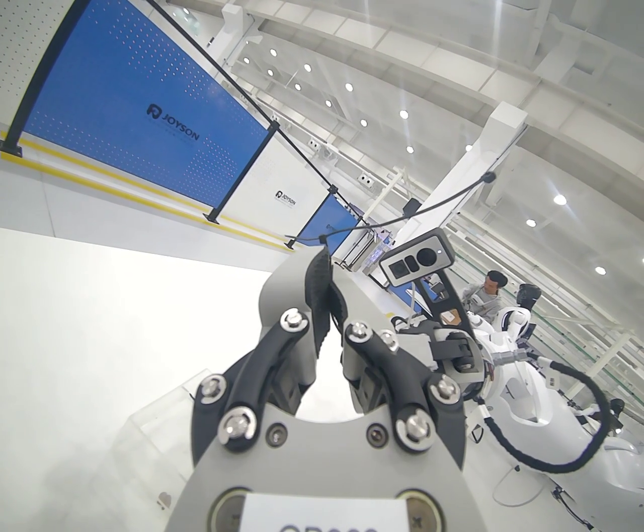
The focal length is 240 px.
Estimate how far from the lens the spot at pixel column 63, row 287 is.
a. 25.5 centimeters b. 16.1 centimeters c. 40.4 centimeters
a
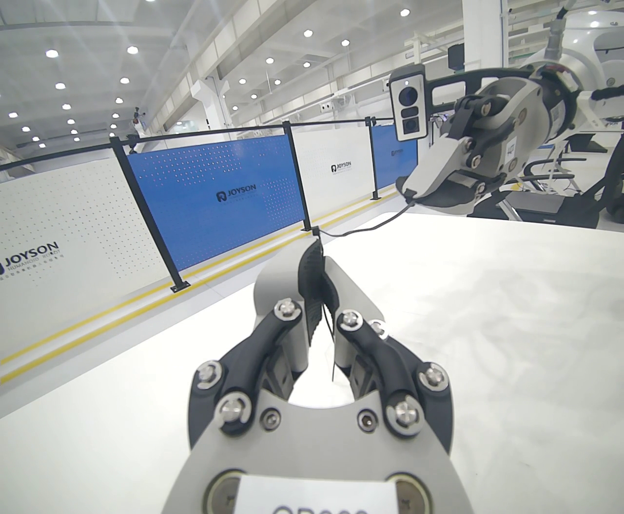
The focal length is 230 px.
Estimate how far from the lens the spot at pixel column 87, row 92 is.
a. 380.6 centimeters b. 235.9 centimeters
a
